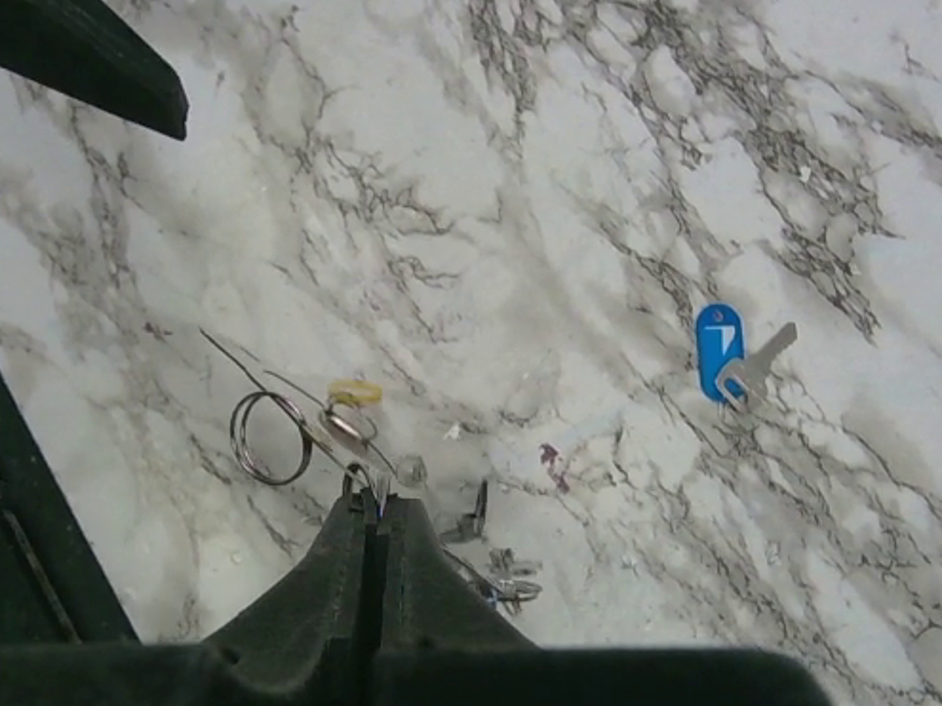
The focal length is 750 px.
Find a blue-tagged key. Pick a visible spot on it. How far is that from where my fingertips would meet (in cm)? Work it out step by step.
Where the fingertips would meet: at (389, 514), depth ≈ 14.9 cm
Blue-tagged key: at (720, 326), depth ≈ 36.3 cm
Forward = object depth - fingertip depth = 36.3 - 14.9 = 21.4 cm
Right of the fingertips ≈ 15.3 cm
Down from the fingertips ≈ -6.4 cm
Total distance = √(forward² + right² + down²) = √(21.4² + 15.3² + (-6.4)²) = 27.1 cm
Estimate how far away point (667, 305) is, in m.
0.366
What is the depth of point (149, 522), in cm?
35.2
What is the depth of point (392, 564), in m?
0.103
